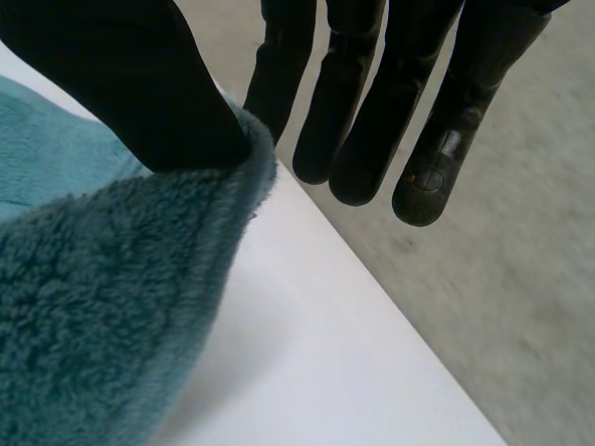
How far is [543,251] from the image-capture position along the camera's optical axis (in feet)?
1.683

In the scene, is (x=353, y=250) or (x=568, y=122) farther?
(x=353, y=250)

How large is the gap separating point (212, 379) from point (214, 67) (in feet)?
1.875

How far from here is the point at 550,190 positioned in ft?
1.653

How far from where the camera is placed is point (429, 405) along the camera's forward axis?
0.488 metres

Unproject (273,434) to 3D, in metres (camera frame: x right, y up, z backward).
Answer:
(-0.020, -0.179, -0.338)

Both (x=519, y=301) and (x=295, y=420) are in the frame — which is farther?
(x=519, y=301)

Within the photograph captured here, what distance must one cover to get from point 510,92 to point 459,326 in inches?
12.87

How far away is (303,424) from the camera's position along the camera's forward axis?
14.18 inches

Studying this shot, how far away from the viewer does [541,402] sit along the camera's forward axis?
529 millimetres

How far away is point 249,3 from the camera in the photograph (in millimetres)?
673

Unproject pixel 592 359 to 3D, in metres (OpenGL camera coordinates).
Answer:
(0.371, -0.172, -0.500)

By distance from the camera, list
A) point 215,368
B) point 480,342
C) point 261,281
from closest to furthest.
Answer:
point 215,368 < point 261,281 < point 480,342

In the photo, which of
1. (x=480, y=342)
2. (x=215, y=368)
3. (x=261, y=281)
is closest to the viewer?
(x=215, y=368)

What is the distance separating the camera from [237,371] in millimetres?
349

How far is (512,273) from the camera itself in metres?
0.531

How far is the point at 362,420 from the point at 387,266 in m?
0.252

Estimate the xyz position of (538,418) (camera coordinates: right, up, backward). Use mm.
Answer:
(322, -262, -532)

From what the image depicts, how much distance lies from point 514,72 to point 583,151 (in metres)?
0.131

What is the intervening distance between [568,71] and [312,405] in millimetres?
496

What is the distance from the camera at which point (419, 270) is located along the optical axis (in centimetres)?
58.4

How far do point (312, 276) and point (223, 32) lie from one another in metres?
0.483

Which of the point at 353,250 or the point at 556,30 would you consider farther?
the point at 353,250
